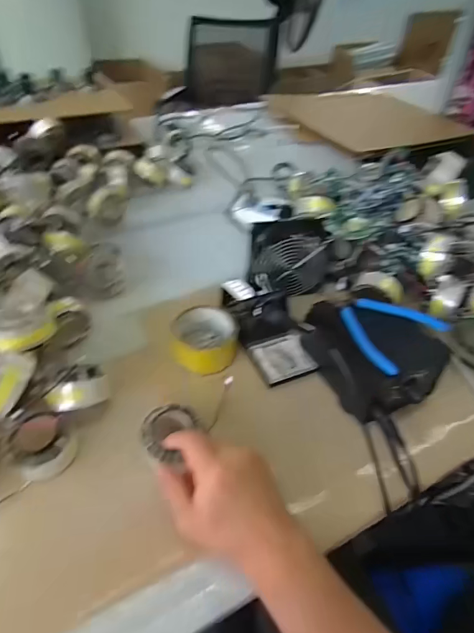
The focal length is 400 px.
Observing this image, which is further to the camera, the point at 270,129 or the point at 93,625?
the point at 270,129

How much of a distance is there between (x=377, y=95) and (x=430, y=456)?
1276 millimetres

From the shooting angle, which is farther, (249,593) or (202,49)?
(202,49)

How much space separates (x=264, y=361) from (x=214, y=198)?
1.633ft

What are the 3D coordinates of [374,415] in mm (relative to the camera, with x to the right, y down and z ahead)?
(158, 114, 457)

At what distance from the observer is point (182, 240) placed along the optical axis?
0.810 meters

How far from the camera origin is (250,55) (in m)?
2.168

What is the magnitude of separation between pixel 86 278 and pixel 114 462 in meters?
0.276

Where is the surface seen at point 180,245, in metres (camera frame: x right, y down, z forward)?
(-0.115, -0.144, 0.804)

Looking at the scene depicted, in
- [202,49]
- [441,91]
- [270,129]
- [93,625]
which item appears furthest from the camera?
[202,49]

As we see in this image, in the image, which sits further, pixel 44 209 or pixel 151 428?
pixel 44 209

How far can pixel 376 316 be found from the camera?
1.609 ft

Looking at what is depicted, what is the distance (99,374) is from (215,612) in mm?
267

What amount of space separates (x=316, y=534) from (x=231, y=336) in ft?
0.909

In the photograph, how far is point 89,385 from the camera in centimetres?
45.9

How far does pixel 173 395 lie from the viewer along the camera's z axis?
56.4 cm

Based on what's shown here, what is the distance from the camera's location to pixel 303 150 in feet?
3.540

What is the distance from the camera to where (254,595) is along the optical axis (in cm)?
34.4

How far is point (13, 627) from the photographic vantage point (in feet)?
1.302

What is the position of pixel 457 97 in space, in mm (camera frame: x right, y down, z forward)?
(719, -713, 1294)

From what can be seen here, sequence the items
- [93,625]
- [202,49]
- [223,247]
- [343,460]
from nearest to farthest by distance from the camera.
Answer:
[93,625] → [343,460] → [223,247] → [202,49]

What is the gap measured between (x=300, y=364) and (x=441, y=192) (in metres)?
0.387

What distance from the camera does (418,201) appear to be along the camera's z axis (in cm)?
61.5
